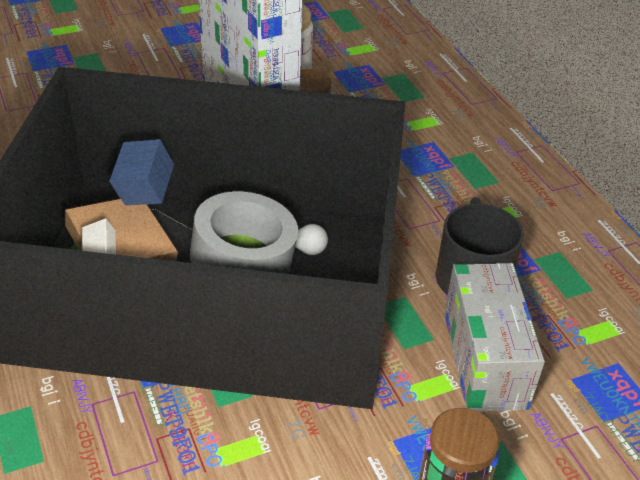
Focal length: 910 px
Range to the box at <492, 338>?
Answer: 34.9 in
Estimate the camera's range to the spot at <555, 195>.
Answer: 46.2 in
How long would a straight line from the jar at <460, 447> to the box at <492, 338> be?
Answer: 6.7 in
How far is the mug at <477, 237> from me, looking through this camera?
Answer: 42.1 in
So how far away from us is the jar at <460, 447> in this picture?
Answer: 29.2 in
Along the viewing direction, how far away is the spot at <558, 169>?
Answer: 47.8 in
Does the spot at <596, 50> or the spot at <66, 175> sit farther from the camera?
Answer: The spot at <596, 50>
